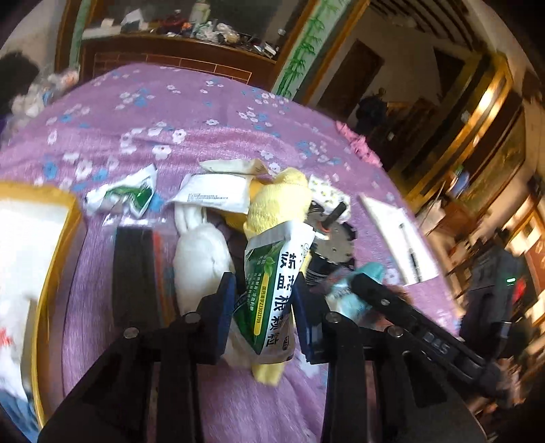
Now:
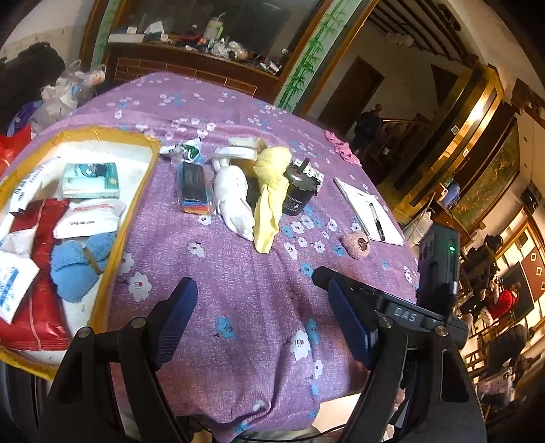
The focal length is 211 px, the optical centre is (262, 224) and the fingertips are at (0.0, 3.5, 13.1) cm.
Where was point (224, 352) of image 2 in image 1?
out of view
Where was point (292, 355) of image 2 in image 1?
out of view
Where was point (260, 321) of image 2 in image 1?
out of view
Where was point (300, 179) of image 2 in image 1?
[328, 236]
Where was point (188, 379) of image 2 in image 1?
out of view
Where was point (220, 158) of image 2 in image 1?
[187, 206]
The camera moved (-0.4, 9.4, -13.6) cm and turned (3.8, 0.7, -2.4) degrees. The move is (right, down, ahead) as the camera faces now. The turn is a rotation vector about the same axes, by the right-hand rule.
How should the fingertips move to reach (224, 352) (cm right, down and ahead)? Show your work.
In image 1: out of view, so can't triangulate
Estimated depth ≈ 15.2 cm
Right of the camera ≈ -3.2 cm
Down from the camera ≈ 10.8 cm
Offset = (right, down, depth) − fingertips = (-3.2, 10.8, 15.2) − (0.0, 3.5, 13.1) = (-3.2, 7.3, 2.1) cm
Between the fingers? no
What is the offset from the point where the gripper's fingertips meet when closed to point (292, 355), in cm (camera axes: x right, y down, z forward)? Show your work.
In image 1: out of view, so can't triangulate
Estimated depth ≈ 16.0 cm
Right of the camera ≈ 2.7 cm
Down from the camera ≈ 11.7 cm
Offset = (right, down, depth) − fingertips = (2.7, 11.7, 16.0) − (0.0, 3.5, 13.1) = (2.7, 8.2, 2.9) cm
Between the fingers? no
